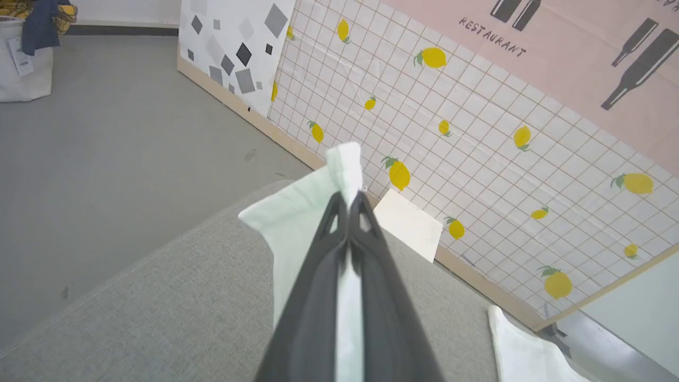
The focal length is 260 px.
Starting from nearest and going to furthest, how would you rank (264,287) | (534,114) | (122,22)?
(264,287), (534,114), (122,22)

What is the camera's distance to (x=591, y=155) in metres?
0.625

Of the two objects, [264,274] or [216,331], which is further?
[264,274]

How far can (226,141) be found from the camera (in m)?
1.025

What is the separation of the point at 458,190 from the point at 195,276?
0.775 metres

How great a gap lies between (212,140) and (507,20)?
0.995 metres

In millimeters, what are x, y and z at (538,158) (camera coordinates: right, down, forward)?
(539, -62, 684)

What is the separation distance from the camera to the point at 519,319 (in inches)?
33.85

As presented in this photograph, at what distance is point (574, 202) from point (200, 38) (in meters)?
1.441

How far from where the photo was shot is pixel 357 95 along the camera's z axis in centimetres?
85.7

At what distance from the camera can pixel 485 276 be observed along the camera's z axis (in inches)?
35.05

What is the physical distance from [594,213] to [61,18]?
1679 mm

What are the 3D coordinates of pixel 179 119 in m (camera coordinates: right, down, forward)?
(-0.621, -0.246, 1.018)

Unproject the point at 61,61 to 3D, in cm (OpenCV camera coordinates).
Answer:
(-112.0, -48.7, 100.0)

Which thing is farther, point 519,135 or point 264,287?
point 519,135

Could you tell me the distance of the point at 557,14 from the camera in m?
0.555

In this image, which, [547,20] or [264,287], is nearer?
[264,287]

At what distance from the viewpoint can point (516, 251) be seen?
2.644ft

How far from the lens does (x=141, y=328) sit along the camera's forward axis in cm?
20.8

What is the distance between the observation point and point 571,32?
21.89 inches

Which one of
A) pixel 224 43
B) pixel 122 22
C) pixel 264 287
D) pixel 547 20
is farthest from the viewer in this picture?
pixel 122 22

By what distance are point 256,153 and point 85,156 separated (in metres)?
0.519

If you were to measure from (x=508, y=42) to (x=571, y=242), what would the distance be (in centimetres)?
58.2
